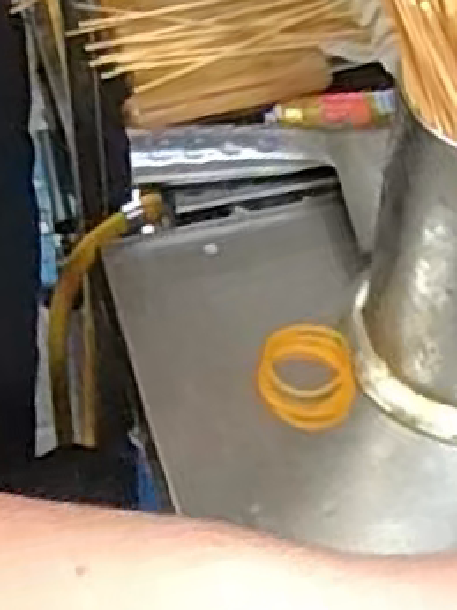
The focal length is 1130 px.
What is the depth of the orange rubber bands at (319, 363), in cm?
53.5
